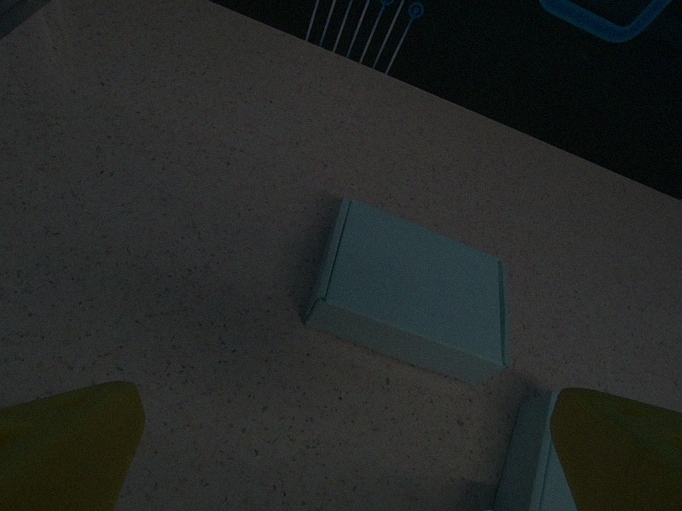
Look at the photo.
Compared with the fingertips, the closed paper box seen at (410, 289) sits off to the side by 1.9 inches right.
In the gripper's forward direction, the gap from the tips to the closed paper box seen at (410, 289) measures 7.9 inches.
